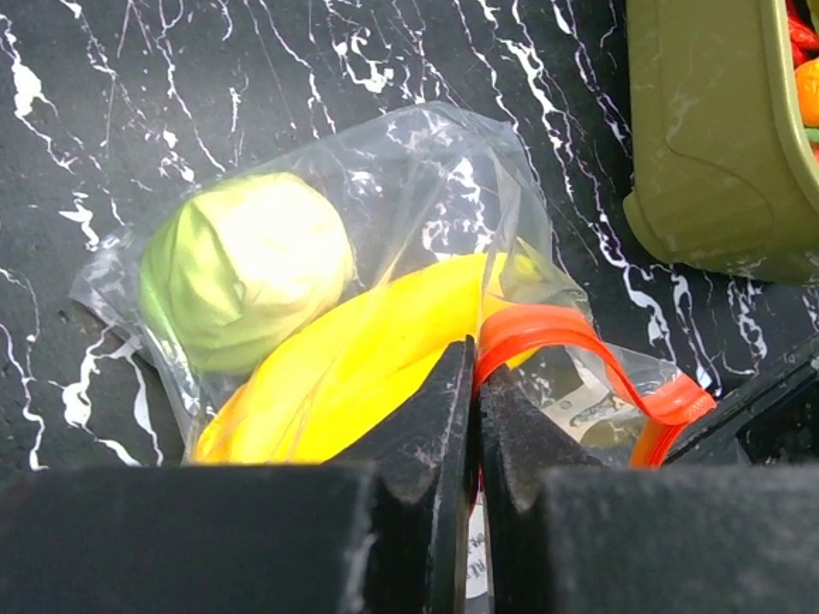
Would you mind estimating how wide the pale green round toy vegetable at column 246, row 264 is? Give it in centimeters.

10.4 cm.

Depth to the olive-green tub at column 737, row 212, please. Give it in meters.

0.402 m.

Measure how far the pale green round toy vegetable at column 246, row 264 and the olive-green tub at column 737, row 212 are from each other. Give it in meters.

0.305 m.

